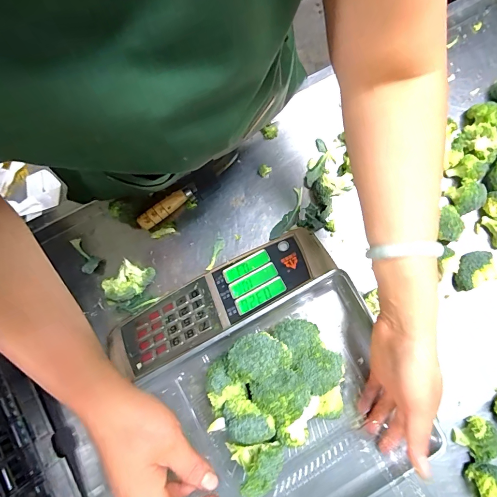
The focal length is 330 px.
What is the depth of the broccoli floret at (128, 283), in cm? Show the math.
Edge pixels: (150, 267), (115, 302)
Actual span ≈ 7.6 cm
Apparent span = sqrt((150 - 115)^2 + (302 - 267)^2) = 49 px
Depth = focal length * actual span / apparent span = 330 * 7.6 / 49 = 51.2 cm
